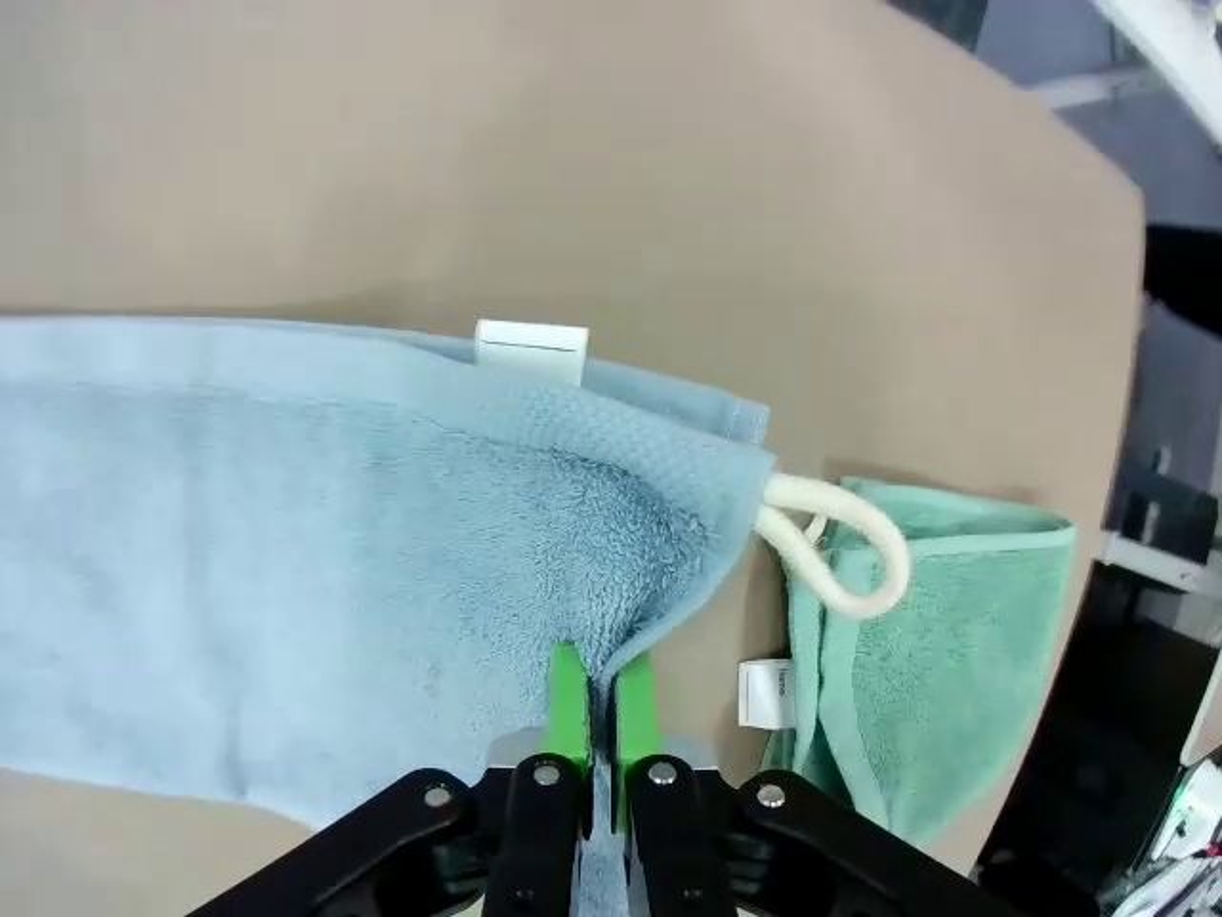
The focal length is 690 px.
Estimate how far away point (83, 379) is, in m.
0.175
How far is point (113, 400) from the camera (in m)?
0.180
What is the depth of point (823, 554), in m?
0.271
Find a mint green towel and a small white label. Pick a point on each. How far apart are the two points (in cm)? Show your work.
Mint green towel: pixel (919, 698), depth: about 30.4 cm
Small white label: pixel (766, 679), depth: about 28.3 cm
Offset across the image: about 8.7 cm
Depth offset = 30.4 - 28.3 = 2.1 cm
Straight-line distance = sqrt(offset across the image^2 + depth offset^2) = sqrt(8.7^2 + 2.1^2) = 8.9 cm
